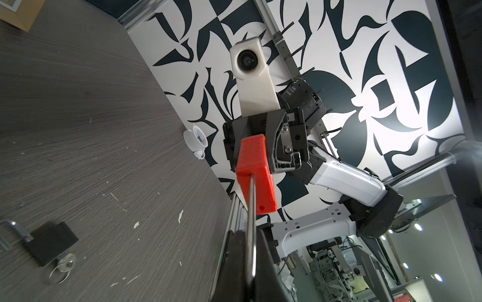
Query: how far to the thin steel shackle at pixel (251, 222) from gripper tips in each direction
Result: right by 0.3cm; up by 1.9cm; back by 0.4cm
